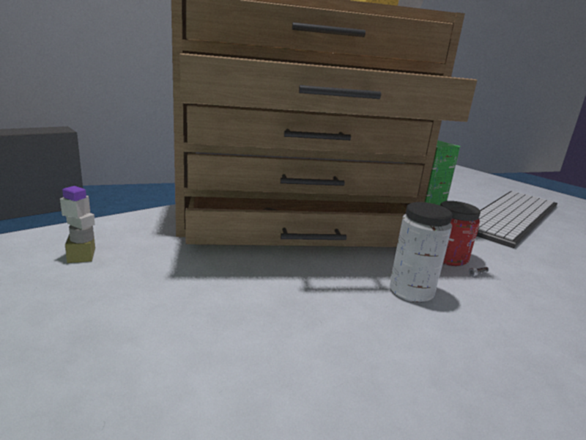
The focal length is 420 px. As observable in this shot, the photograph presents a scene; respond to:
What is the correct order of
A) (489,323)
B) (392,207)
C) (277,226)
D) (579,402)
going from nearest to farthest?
(579,402) < (489,323) < (277,226) < (392,207)

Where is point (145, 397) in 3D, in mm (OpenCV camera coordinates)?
(-155, 187, 439)

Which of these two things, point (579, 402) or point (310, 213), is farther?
point (310, 213)

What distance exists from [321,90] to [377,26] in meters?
0.214

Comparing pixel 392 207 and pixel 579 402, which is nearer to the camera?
pixel 579 402

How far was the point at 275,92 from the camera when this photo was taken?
607 mm

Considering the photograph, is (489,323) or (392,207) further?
(392,207)

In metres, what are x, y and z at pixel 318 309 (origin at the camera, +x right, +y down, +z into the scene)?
(0.038, 0.132, 0.619)

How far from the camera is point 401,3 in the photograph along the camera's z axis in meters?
0.966

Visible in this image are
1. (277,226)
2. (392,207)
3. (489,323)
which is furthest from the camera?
(392,207)

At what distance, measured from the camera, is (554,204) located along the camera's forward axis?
1178 mm

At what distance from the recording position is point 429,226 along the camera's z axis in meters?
0.609

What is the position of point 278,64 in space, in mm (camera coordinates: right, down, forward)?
(-20, -221, 593)

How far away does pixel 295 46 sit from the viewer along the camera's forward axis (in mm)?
693

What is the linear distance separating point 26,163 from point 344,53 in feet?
7.920

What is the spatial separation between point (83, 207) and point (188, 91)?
0.258 m

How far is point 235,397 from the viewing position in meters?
0.451

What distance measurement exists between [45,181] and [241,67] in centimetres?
244.6

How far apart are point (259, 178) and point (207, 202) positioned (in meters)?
0.192

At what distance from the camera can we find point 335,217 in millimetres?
763

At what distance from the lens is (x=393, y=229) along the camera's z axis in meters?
0.791

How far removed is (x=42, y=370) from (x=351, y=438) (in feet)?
1.122

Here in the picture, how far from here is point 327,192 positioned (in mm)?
802
